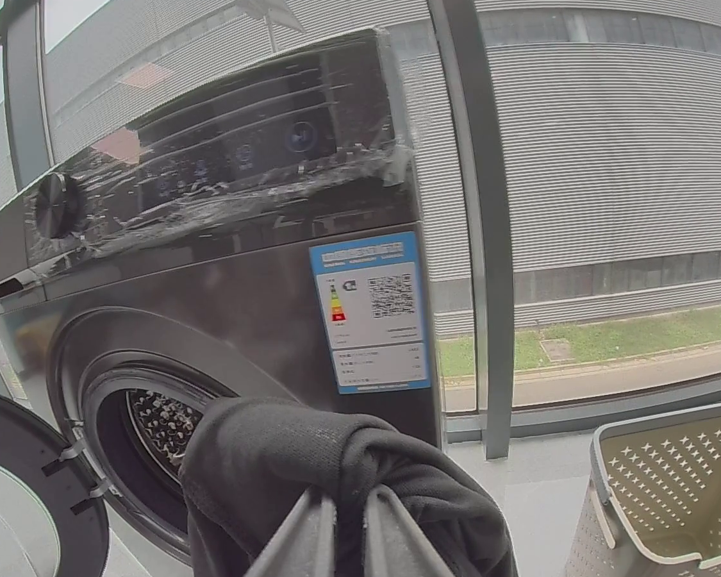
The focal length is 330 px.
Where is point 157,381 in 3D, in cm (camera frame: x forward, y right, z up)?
(28.0, -19.4, -8.8)

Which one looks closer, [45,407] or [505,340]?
[45,407]

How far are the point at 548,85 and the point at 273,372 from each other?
2.792ft

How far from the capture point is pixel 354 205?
19.9cm

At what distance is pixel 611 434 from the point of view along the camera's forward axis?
432 millimetres

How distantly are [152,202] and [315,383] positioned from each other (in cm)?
18.0

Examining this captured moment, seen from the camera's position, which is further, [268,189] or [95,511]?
[95,511]

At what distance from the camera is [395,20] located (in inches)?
27.30

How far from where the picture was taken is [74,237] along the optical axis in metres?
0.232

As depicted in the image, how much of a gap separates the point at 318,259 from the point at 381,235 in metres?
0.043

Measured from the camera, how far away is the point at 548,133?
692mm

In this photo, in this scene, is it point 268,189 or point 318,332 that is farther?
point 318,332

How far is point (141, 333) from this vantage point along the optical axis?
0.869 ft

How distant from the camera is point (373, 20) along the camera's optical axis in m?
0.699

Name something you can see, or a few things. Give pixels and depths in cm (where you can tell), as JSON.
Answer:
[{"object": "garment", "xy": [276, 457], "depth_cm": 8.6}, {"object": "basket", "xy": [699, 522]}]

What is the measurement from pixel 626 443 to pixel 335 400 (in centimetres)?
53.0

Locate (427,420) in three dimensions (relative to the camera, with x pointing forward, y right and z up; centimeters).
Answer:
(23.7, 5.1, -9.9)

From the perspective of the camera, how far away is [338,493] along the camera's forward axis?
0.256 ft
